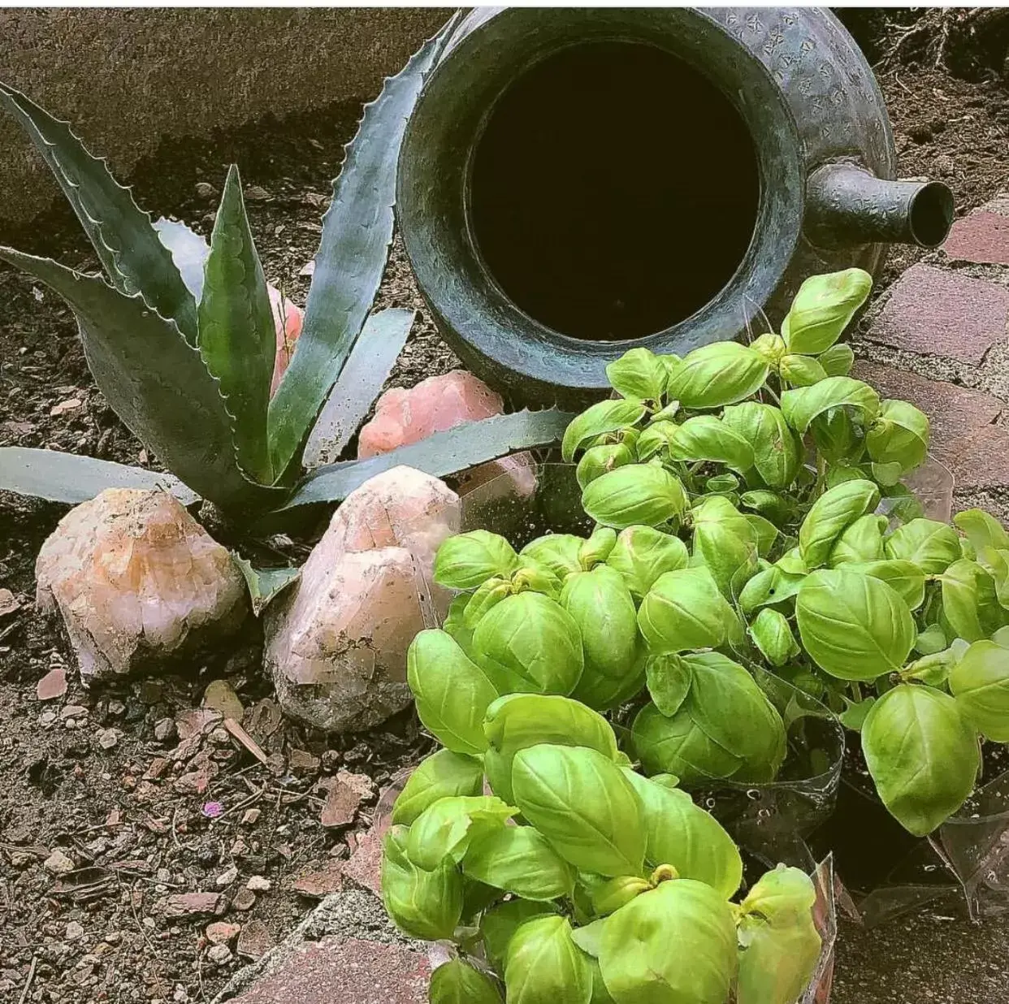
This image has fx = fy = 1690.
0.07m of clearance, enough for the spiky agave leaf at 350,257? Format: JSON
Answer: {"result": true}
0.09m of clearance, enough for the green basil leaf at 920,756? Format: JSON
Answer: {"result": true}
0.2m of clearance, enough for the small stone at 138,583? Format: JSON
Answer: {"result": true}
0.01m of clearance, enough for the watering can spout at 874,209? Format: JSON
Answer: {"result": false}
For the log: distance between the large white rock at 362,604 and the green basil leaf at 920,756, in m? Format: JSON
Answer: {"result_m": 0.367}
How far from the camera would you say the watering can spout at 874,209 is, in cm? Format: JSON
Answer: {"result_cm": 83.1}
